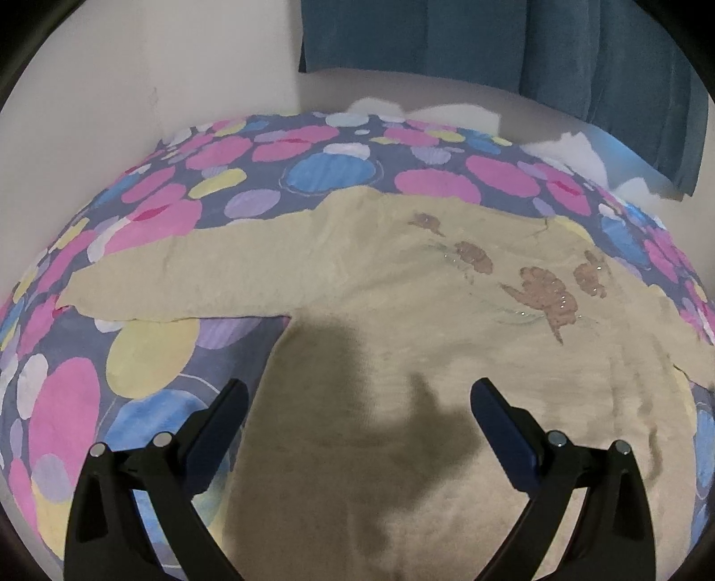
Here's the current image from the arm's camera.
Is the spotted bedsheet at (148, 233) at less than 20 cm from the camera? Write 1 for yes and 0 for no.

0

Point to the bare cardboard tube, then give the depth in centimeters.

no bare cardboard tube in this image

